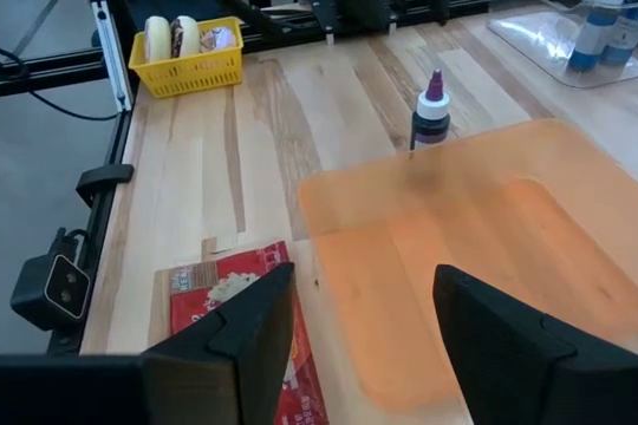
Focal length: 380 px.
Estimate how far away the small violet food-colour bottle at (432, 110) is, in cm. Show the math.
True span ≈ 2.9 cm
Edges: (415, 108), (448, 112)
Span in the image = √((448 - 415)² + (112 - 108)²) = 33 px
Distance = focal length × true span / span in the image = 380 × 2.9 / 33 = 33.4 cm
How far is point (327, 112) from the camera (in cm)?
50.1
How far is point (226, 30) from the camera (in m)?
0.557
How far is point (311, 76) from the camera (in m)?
0.566
